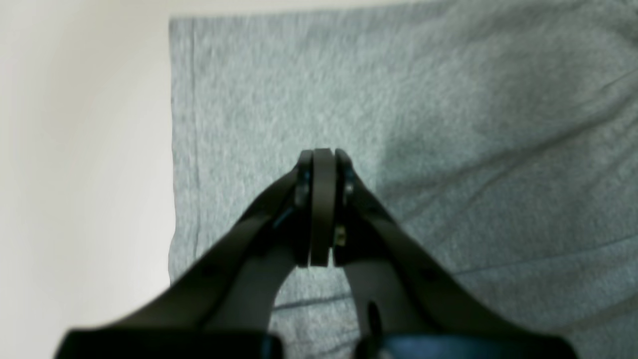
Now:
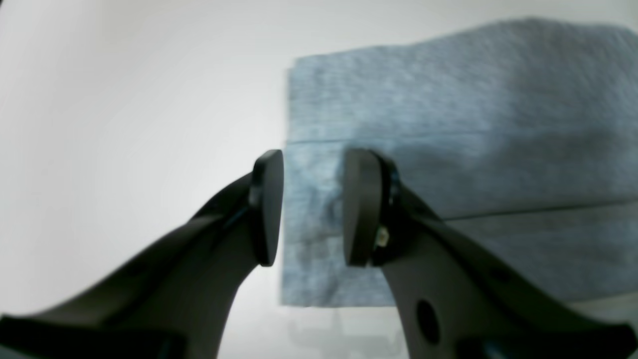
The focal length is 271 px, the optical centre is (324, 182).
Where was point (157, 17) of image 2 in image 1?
[44, 106]
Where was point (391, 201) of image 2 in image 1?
on the gripper
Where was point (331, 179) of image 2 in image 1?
hidden
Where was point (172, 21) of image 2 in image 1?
[59, 110]
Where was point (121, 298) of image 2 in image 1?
on the gripper
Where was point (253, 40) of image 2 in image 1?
[140, 132]
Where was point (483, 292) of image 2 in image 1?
on the gripper
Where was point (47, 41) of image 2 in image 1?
out of view
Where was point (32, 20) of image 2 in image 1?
out of view
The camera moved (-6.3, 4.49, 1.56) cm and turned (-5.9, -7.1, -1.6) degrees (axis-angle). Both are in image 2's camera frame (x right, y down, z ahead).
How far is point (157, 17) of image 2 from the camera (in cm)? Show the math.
Match in image 1: (44, 106)
Lens distortion: small
Without the rotation = (44, 106) rotated by (5.9, 7.1, 1.6) degrees = (100, 78)
Disparity in y = 78 - 17 = 61 px
Pixels from centre = 78 - 182 = -104 px
Depth = (focal length * move down - pixels from centre * move ahead) / disparity = (271 * 4.49 - (-104) * 1.56) / 61 = (1216.79 - (-162.24)) / 61 = 1379.03 / 61 = 22.6 cm
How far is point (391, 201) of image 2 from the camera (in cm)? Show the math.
Match in image 1: it moves with the camera, so can't triangulate
Estimated depth: about 8.8 cm
